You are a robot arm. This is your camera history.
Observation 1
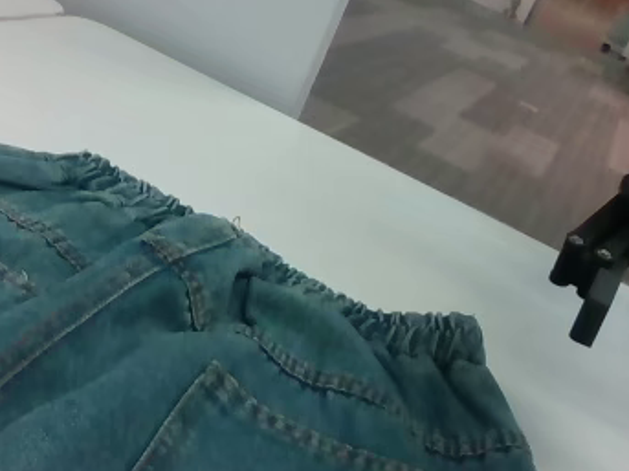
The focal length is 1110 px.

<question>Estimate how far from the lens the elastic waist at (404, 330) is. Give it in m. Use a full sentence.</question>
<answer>The distance between the camera and the elastic waist at (404, 330) comes out to 0.499 m.</answer>
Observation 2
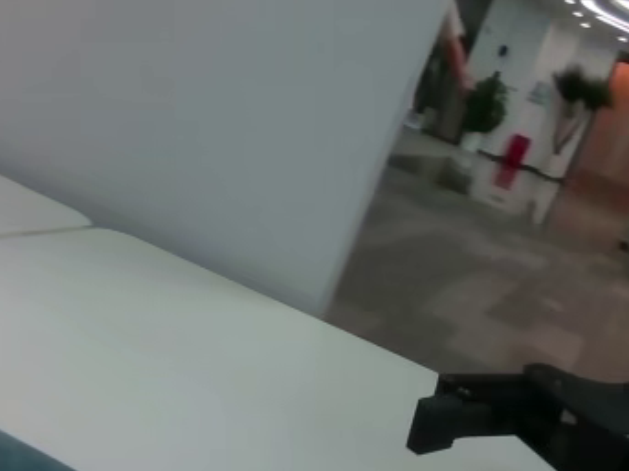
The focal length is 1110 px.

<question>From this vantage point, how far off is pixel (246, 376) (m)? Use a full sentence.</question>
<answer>The image puts pixel (246, 376) at a depth of 0.675 m.</answer>
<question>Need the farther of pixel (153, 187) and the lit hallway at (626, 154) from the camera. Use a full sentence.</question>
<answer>For pixel (153, 187) versus the lit hallway at (626, 154), the deeper object is the lit hallway at (626, 154).</answer>
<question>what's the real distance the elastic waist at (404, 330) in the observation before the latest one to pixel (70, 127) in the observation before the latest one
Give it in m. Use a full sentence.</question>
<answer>The 3D distance between the elastic waist at (404, 330) in the observation before the latest one and pixel (70, 127) in the observation before the latest one comes to 0.264 m.</answer>
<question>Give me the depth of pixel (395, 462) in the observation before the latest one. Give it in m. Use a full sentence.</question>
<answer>Along the camera's viewing axis, pixel (395, 462) in the observation before the latest one is 0.424 m out.</answer>
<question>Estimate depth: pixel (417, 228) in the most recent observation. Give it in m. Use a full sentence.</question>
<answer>Pixel (417, 228) in the most recent observation appears at a camera distance of 5.155 m.</answer>
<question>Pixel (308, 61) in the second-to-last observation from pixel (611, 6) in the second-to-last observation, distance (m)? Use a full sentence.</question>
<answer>From pixel (308, 61) in the second-to-last observation to pixel (611, 6) in the second-to-last observation it is 5.163 m.</answer>
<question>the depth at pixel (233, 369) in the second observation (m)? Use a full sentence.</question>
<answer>Pixel (233, 369) in the second observation is at a depth of 0.682 m.</answer>
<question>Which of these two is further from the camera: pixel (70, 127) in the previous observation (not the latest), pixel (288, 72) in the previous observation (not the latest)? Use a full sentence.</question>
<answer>In terms of distance to the camera, between pixel (70, 127) in the previous observation (not the latest) and pixel (288, 72) in the previous observation (not the latest) the larger belongs to pixel (288, 72) in the previous observation (not the latest).</answer>
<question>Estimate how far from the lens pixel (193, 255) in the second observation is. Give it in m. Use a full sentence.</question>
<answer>Relative to the camera, pixel (193, 255) in the second observation sits at a depth of 0.935 m.</answer>
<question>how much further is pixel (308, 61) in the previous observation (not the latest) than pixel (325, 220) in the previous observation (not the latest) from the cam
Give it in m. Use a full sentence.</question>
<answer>Pixel (308, 61) in the previous observation (not the latest) sits deeper in the scene than pixel (325, 220) in the previous observation (not the latest), by 0.216 m.</answer>
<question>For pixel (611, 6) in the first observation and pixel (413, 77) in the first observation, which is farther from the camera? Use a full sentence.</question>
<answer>Between pixel (413, 77) in the first observation and pixel (611, 6) in the first observation, the one that lies farther from the camera is pixel (611, 6) in the first observation.</answer>
